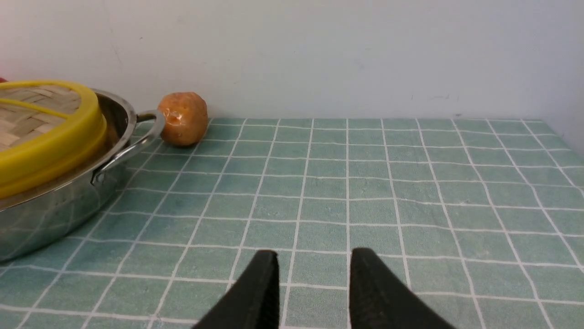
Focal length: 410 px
**Question:** I'd like the distance from the camera to the pot at (54, 205). Report lengths in centimeters.
**Answer:** 34.2 cm

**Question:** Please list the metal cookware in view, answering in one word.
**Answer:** Pot

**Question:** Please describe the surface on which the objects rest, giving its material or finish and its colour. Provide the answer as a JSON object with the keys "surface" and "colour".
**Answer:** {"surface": "square tiles with pale grout lines", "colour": "grey-green"}

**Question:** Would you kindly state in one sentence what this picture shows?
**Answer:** The picture shows a grey-green tiled surface against a pale wall, with a steel pot holding a yellow-rimmed object at the left, a rounded orange-brown object behind it, and two dark gripper fingers at the bottom edge.

